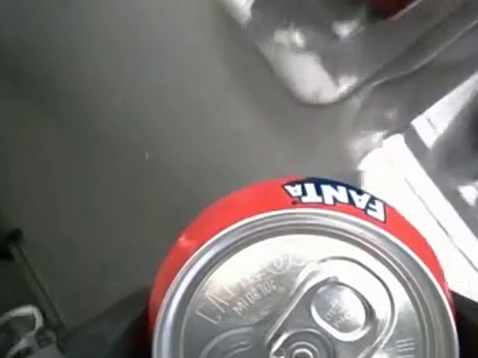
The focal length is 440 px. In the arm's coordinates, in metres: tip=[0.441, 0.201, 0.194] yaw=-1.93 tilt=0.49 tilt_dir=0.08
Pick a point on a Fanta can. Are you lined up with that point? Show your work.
Fanta can: pixel (303, 334)
Spot straight below the gripper: (296, 299)
Error right in the picture ~ 0.005 m
Error up in the picture ~ -0.004 m
Picture right, in the arm's axes = (cos(yaw), sin(yaw)) = (cos(-1.93), sin(-1.93)) = (-0.352, -0.936)
Picture up, in the arm's axes = (-sin(yaw), cos(yaw)) = (0.936, -0.352)
Move = error right * picture right + error up * picture up = 0.005 * (-0.352, -0.936) + (-0.004) * (0.936, -0.352) = (-0.006, -0.003) m
Target = tip + move = (0.441, 0.201) + (-0.006, -0.003) = (0.435, 0.198) m
Length of the move = sqrt((-0.006)**2 + (-0.003)**2) = 0.007 m
Lined up (within 0.02 m)? 0.007 < 0.02, so yes
